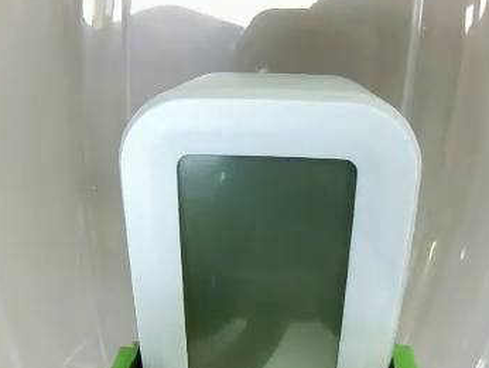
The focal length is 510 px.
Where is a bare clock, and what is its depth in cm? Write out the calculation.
Pixel: (272, 316)
Edge pixels: (133, 286), (400, 296)
Size in the image = √((400 - 133)² + (296 - 286)²) = 267 px
Physical size ≈ 6.1 cm
Depth = focal length · physical size / size in the image = 510 · 6.1 / 267 = 11.7 cm
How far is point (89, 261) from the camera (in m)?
0.268
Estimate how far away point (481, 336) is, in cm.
24.0
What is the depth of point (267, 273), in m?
0.112
